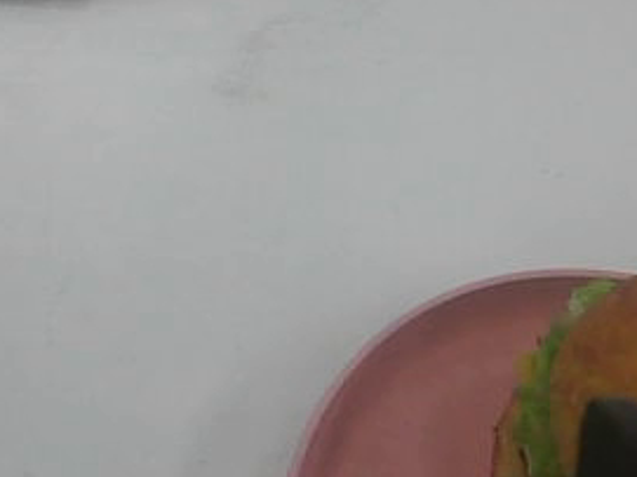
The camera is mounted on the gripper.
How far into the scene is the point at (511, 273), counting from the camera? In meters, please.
I'd estimate 0.404 meters.

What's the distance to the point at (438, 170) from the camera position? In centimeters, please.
The camera is 47.0 centimeters from the point at (438, 170).

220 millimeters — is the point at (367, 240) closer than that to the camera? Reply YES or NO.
NO

